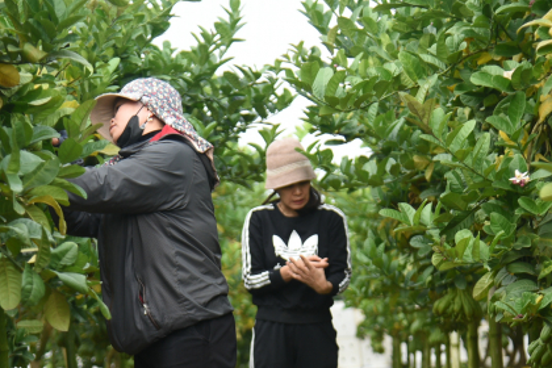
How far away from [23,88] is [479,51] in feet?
7.47

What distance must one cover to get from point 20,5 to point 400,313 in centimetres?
1137

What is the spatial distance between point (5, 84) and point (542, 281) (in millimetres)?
2168

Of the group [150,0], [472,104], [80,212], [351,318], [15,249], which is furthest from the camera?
[351,318]

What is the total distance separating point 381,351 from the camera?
18876mm

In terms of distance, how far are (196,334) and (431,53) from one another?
6.26 ft

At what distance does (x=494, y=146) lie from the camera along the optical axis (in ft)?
14.3

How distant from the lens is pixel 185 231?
3.50 meters

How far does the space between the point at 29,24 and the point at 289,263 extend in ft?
8.52

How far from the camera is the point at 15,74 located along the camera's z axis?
264 centimetres

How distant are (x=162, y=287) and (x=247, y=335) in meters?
13.4

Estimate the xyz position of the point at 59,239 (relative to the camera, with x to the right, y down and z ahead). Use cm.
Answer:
(-74, 19, 324)

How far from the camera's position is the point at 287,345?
525 cm

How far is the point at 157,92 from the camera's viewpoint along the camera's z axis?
3734 millimetres

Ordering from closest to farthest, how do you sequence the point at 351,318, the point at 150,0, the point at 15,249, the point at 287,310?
the point at 15,249 → the point at 287,310 → the point at 150,0 → the point at 351,318

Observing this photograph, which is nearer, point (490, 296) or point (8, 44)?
point (8, 44)

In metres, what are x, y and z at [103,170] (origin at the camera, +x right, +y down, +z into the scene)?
(-0.58, -0.05, 3.25)

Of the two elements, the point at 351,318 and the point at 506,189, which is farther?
the point at 351,318

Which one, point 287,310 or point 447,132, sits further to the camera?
point 287,310

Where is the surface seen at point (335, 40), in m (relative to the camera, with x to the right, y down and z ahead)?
(0.35, -0.85, 5.95)

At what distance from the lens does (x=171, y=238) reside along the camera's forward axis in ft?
11.4

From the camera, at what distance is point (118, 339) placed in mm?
3444

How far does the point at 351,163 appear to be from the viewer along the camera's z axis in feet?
19.0
